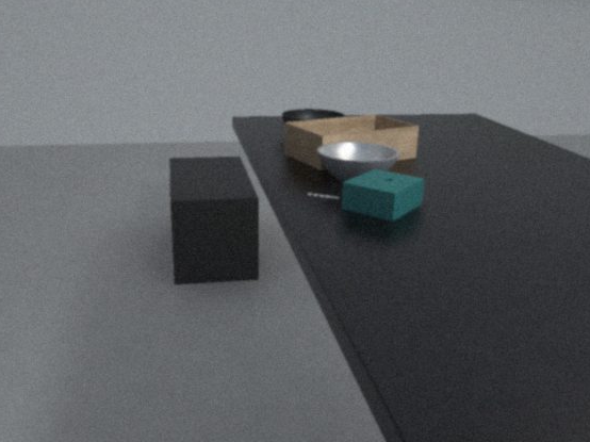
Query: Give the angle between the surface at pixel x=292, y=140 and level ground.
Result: 90°
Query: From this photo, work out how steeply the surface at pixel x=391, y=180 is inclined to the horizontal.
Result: 1°
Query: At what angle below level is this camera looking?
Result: 20°
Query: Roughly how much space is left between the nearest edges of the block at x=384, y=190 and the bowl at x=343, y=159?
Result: 1.9 cm
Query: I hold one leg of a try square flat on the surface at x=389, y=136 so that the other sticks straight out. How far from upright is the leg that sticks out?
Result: 90°
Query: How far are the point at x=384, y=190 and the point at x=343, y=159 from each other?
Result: 14.9 cm
